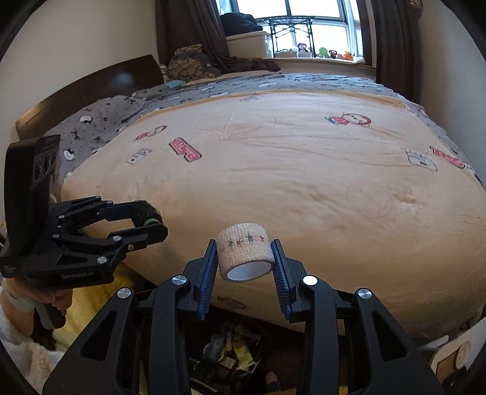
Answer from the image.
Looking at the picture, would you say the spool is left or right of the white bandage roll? Left
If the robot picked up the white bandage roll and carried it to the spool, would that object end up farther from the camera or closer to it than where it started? Farther
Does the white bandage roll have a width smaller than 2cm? No
